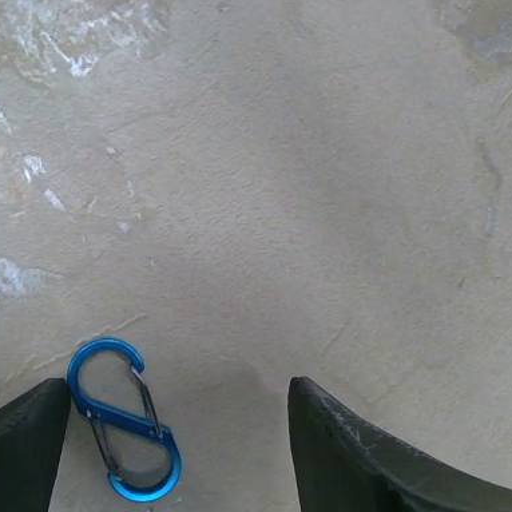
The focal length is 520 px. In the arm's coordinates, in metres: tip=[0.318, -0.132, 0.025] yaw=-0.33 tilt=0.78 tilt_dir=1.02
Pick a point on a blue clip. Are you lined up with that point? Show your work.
Blue clip: at (102, 415)
Going straight down, the gripper lands at: (171, 381)
Error right in the image ≈ -0.020 m
Error up in the image ≈ -0.008 m
Image right, in the arm's axes = (cos(yaw), sin(yaw)) = (cos(-0.33), sin(-0.33)) = (0.946, -0.324)
Image up, in the arm's axes = (-sin(yaw), cos(yaw)) = (0.324, 0.946)
Move = error right × image right + error up × image up = -0.020 × (0.946, -0.324) + (-0.008) × (0.324, 0.946) = (-0.022, -0.001) m
New position = tip + move = (0.318, -0.132) + (-0.022, -0.001) = (0.296, -0.133) m
Length of the move = √((-0.022)² + (-0.001)²) = 0.022 m
Lined up (within 0.02 m)? 0.022 ≥ 0.02, so no
